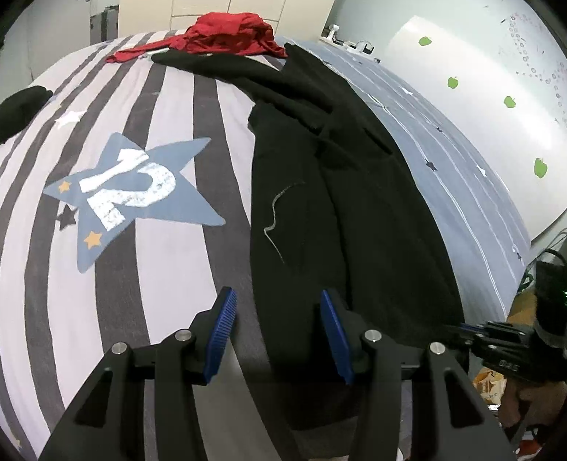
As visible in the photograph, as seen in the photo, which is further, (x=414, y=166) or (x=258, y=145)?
(x=414, y=166)

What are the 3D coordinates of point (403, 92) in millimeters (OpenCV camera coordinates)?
(547, -623, 764)

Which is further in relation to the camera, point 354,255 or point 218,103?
point 218,103

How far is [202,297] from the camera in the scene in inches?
5.61

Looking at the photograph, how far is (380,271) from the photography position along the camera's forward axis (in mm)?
193

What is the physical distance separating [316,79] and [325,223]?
422 mm

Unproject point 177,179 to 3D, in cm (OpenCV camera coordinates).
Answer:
(-9.8, -4.8, 18.8)

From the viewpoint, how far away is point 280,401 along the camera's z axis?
122mm

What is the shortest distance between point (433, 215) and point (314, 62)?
57.9 cm

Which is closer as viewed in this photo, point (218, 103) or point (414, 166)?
point (218, 103)

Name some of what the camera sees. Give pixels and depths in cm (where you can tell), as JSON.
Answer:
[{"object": "striped bed cover", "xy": [167, 101], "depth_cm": 26.1}, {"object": "crumpled red garment", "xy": [229, 33]}, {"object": "black garment", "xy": [322, 197], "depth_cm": 22.5}]

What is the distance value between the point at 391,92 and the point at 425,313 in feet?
2.72

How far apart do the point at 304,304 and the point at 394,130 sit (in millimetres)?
455

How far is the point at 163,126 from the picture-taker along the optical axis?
22.7cm

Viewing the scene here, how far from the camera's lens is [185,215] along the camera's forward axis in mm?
171

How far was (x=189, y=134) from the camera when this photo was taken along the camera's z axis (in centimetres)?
22.8

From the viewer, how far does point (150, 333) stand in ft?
0.39

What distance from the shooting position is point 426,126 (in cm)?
57.4
